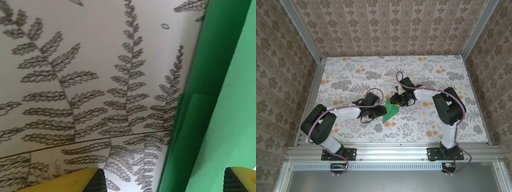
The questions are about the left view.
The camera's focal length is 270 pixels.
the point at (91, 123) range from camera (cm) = 9.1
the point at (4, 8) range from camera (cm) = 7.1
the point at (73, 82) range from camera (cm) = 8.4
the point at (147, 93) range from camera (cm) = 9.6
